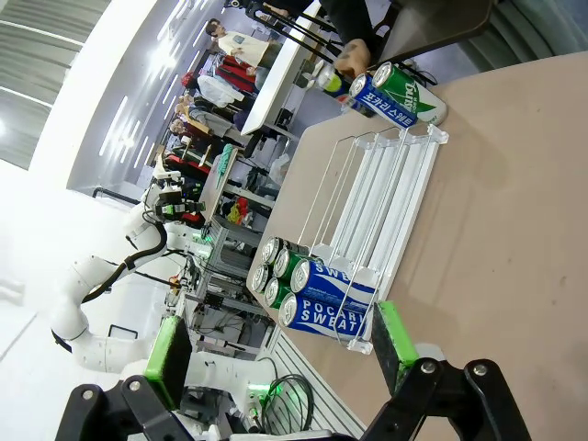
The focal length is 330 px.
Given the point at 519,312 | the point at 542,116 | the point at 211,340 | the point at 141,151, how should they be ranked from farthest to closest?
the point at 141,151, the point at 211,340, the point at 542,116, the point at 519,312

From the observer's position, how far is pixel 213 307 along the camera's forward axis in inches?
109.36

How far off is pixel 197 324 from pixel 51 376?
68.29 inches

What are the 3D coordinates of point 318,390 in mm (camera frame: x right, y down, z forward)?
(62, 426, 804)

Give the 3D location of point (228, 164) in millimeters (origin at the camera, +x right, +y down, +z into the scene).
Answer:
(-482, -457, 2362)

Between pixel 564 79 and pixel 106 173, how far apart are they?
5087mm

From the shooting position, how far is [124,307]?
8.082 feet

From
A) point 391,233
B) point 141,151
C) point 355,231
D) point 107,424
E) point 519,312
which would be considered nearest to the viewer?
point 107,424

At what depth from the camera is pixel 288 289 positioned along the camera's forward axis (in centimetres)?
54.8

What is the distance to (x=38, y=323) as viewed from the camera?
2933mm

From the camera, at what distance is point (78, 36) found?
3.106 metres

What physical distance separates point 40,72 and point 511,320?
4801 millimetres

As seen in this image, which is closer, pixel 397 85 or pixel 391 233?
pixel 397 85

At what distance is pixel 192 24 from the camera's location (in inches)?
185.40

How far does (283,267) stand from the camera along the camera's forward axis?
0.544 meters

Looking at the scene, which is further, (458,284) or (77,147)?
(77,147)

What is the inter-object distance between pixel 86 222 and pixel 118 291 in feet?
4.670

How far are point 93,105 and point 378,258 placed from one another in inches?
163.00

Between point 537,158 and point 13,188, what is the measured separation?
449.0 centimetres

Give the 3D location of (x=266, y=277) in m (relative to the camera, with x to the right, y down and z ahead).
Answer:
(-0.050, 0.088, 0.598)

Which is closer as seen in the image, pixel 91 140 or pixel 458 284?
pixel 458 284

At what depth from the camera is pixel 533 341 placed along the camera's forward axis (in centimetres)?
27.1

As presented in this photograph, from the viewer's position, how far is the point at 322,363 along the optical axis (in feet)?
1.945
